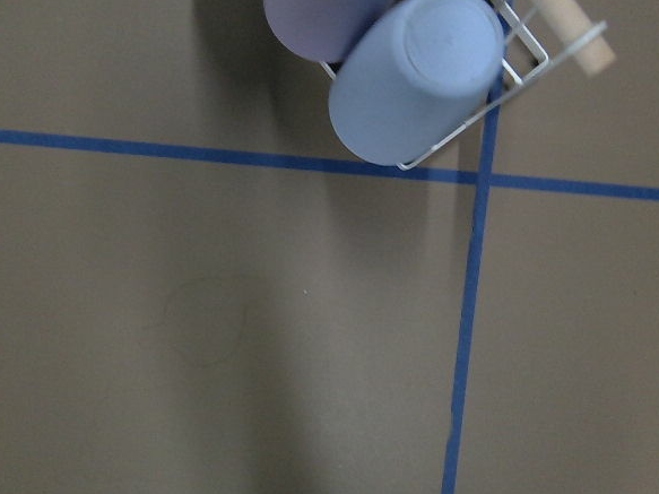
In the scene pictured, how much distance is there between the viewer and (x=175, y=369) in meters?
0.389

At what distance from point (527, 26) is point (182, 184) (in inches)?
10.69

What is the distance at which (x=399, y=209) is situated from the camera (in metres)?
0.379

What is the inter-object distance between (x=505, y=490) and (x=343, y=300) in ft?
0.646

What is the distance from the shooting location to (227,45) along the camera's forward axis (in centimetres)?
36.5

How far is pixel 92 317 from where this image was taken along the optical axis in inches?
15.11

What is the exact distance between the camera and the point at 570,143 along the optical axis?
37.7cm

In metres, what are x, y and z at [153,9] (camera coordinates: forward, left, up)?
(0.361, 0.123, 0.165)

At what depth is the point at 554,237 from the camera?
0.384m

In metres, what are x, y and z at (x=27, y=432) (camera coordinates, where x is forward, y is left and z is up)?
(0.393, 0.227, -0.140)

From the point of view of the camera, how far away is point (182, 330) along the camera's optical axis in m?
0.386

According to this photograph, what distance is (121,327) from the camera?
1.263 ft

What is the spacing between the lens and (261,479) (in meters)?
0.403

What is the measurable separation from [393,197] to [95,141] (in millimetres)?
218

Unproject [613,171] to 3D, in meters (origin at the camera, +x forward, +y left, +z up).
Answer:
(0.380, -0.207, 0.055)

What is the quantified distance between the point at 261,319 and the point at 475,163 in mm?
194

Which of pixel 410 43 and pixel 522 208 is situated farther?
pixel 522 208

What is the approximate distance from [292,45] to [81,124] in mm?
177

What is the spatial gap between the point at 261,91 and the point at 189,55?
0.056m

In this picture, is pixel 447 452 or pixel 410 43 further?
pixel 447 452
